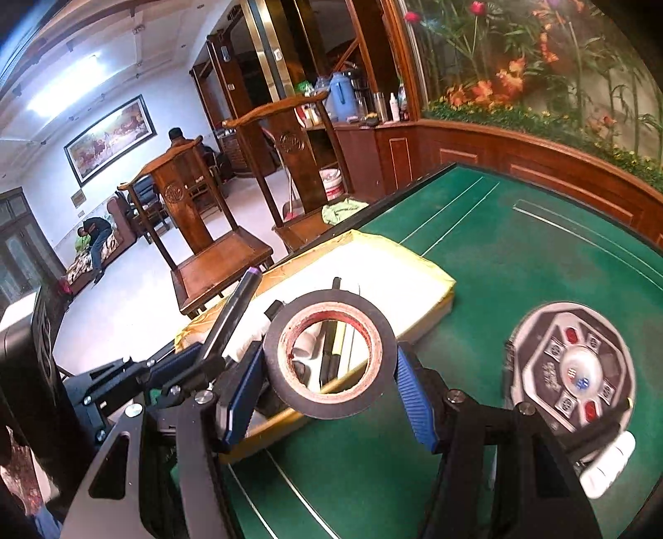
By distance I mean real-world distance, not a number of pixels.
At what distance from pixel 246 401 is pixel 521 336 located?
0.264 metres

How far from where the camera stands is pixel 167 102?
3.051 meters

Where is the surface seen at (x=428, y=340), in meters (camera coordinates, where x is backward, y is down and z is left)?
(-0.241, 0.063, -0.101)

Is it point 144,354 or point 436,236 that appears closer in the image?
point 436,236

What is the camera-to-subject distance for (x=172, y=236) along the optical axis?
2.951 m

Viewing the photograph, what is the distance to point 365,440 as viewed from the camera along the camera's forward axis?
184mm

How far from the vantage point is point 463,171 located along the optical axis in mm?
509

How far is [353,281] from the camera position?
0.318 meters

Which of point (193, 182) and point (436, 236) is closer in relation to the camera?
point (436, 236)

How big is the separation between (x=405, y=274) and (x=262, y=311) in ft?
0.588

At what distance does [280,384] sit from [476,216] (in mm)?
414

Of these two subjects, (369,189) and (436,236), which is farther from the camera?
(369,189)

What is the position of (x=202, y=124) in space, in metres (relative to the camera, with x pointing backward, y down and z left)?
(-3.644, -2.862, 2.361)

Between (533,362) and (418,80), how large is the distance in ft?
4.684

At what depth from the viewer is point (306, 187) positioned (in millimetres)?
1013

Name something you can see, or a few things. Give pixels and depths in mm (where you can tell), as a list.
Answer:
- tray (439, 290): 232 mm
- white bottle (609, 464)

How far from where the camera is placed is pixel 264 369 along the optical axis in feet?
0.347

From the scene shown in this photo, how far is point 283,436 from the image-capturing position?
0.195 meters
